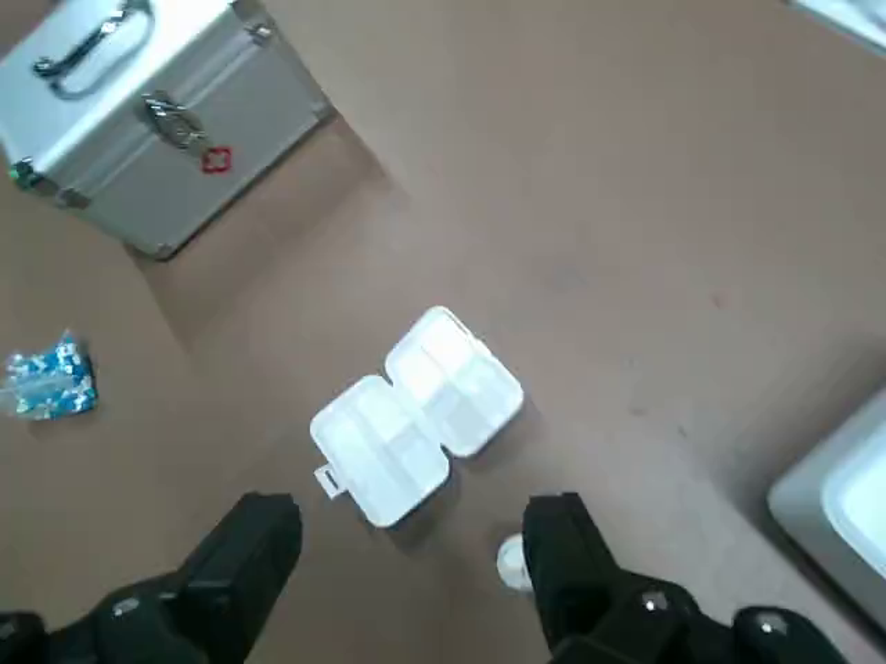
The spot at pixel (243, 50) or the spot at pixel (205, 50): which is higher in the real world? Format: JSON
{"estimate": "spot at pixel (205, 50)"}

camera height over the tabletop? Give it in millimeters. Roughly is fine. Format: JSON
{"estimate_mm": 418}

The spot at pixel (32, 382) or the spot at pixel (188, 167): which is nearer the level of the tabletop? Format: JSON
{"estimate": "spot at pixel (32, 382)"}

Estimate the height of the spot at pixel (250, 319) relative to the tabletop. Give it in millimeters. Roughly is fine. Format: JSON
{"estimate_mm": 0}

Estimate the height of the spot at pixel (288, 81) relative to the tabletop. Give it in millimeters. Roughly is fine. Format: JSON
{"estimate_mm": 68}

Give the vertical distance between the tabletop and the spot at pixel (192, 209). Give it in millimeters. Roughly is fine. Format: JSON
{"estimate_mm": 32}

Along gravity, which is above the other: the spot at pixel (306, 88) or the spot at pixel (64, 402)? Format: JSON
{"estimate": "spot at pixel (306, 88)"}

